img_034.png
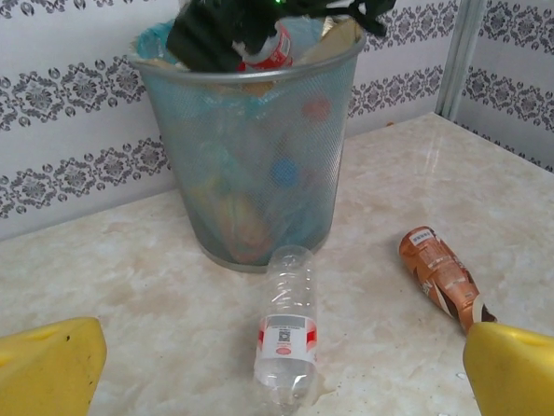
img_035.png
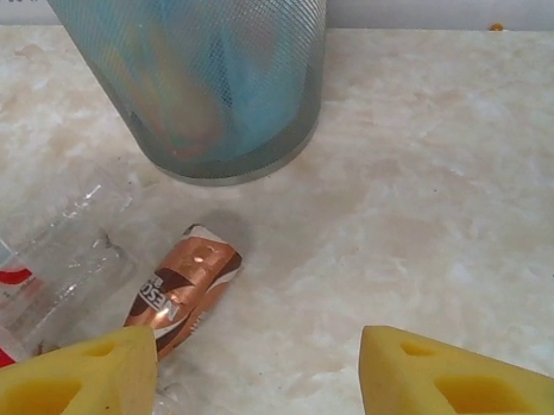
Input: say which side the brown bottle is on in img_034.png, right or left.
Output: Right
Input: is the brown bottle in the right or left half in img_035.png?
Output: Left
